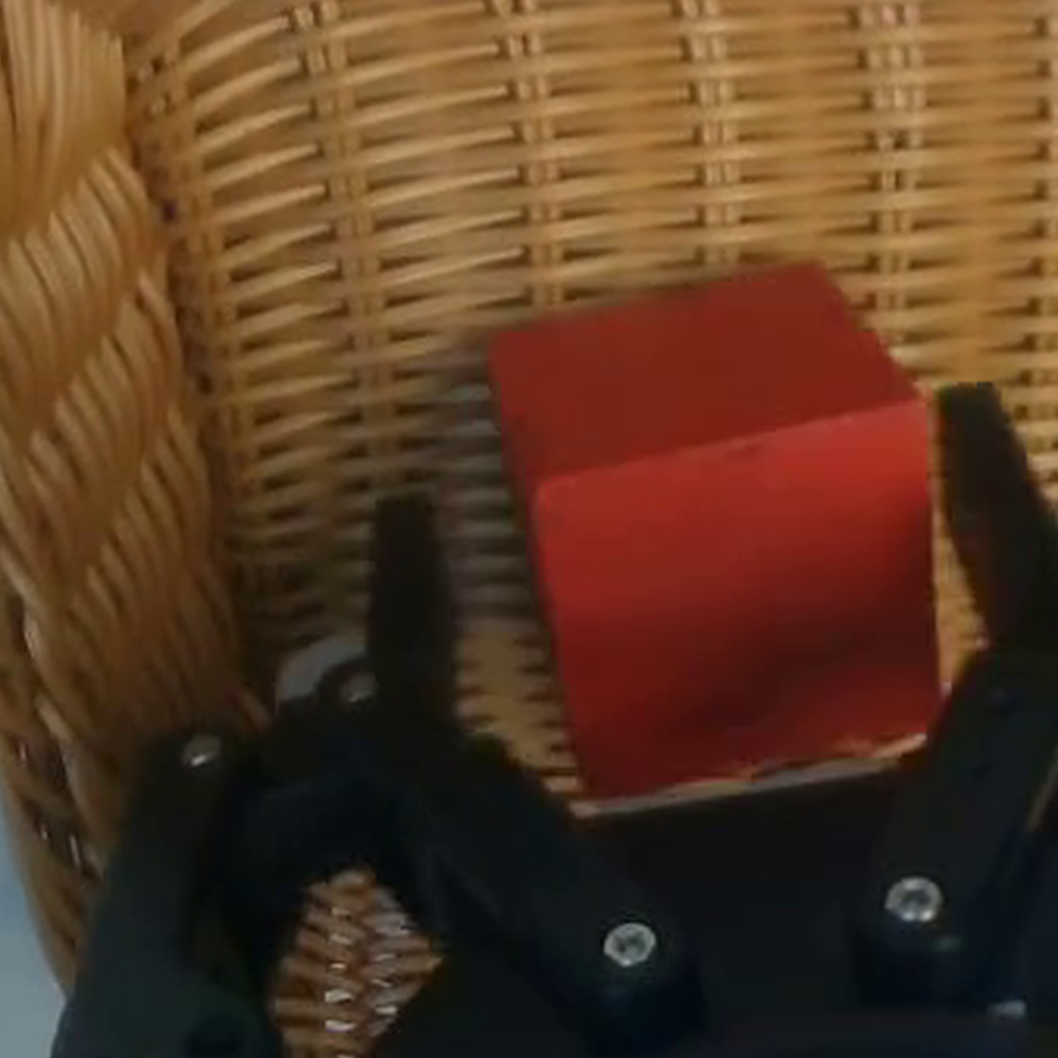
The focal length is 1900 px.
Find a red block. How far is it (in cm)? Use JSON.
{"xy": [721, 442], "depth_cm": 22.5}
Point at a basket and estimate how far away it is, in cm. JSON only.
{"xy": [198, 245], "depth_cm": 26.6}
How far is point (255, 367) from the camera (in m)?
0.275
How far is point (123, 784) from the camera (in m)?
0.256
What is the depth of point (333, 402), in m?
0.279
